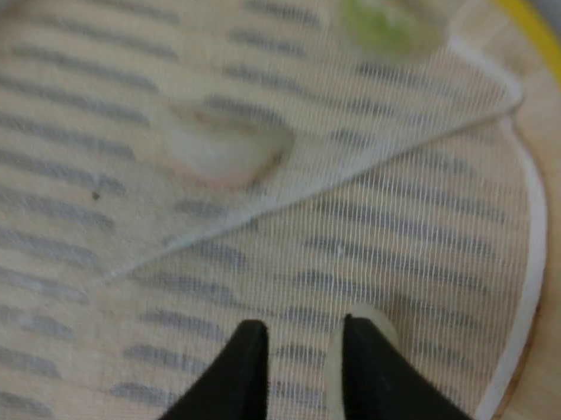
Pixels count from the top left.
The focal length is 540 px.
From the camera's viewpoint, the farther of point [239, 360] and point [188, 183] is point [188, 183].
Relative to the camera, point [289, 65] sits at a depth of 18.8 cm.
Straight-line distance, point [289, 65] to point [196, 377]: 12.7 cm.
Point [153, 136] is at a depth of 18.8 cm.
The depth of point [196, 377] is 9.0 cm.
The distance from the camera to point [252, 86] is 18.7 cm.
The depth of point [292, 91] is 18.7 cm.
A straight line from point [239, 360] to point [188, 183] would be 9.8 cm long.
